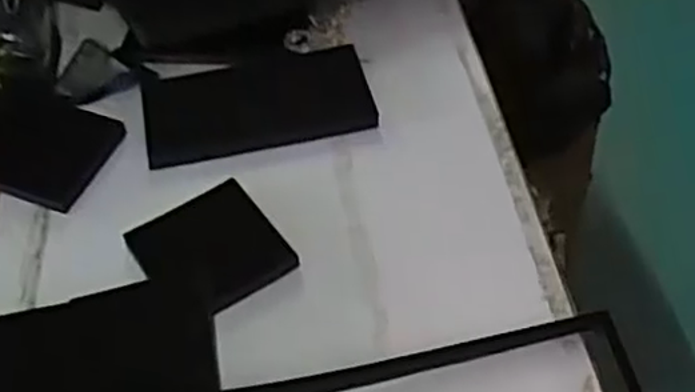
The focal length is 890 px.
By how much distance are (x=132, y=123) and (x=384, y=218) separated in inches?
8.75

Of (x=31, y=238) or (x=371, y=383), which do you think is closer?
(x=371, y=383)

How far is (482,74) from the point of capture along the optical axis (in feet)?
2.445

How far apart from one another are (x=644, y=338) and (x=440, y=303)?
1.426 metres

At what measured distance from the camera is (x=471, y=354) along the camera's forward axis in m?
0.554

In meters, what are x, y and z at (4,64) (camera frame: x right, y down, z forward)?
(-0.272, -0.104, 0.698)

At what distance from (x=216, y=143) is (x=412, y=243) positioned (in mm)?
178

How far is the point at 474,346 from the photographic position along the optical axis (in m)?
0.555

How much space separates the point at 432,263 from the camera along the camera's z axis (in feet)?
2.048

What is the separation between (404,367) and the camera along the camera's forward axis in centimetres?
54.5

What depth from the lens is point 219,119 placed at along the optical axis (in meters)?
0.707

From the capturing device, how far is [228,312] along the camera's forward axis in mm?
588

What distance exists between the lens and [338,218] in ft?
2.105

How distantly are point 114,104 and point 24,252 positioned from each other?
147mm

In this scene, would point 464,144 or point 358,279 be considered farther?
point 464,144

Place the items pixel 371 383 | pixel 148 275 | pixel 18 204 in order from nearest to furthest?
pixel 371 383, pixel 148 275, pixel 18 204

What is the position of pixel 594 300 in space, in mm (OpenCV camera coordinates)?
(525, 223, 1896)

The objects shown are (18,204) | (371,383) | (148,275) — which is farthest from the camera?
(18,204)

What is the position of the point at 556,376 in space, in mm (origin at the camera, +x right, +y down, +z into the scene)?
(130, 112, 551)

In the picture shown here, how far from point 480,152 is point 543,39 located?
64.2 cm

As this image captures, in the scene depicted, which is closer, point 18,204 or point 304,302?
point 304,302

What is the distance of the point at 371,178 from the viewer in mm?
669

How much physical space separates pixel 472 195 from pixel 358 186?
85mm
